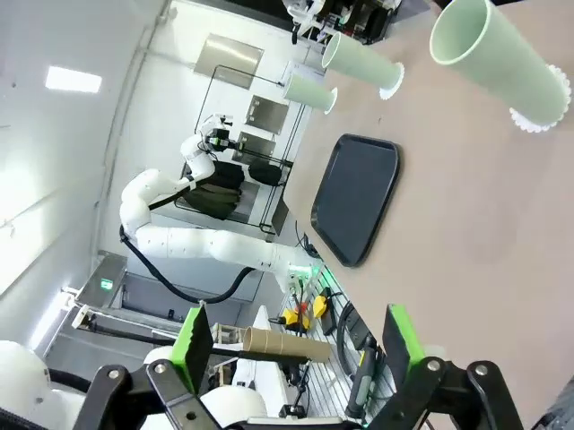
The front-to-back separation from the point at column 289, row 194 back to the point at column 89, row 162 is 2.4 meters.
From where the picture was taken, the point at column 141, row 363 is about 3.1 meters away.
Comparing the point at column 286, row 369 and the point at column 73, row 337, the more distant object is the point at column 73, row 337.
Measured point to point, the point at column 289, row 194 and the point at column 251, row 125 are 3.4 meters apart.
A straight line from the point at column 73, row 337 to the point at column 141, row 363 would be 0.8 meters long.
For the point at column 251, row 125 versus the point at column 13, row 185, closer to the camera is the point at column 13, row 185.
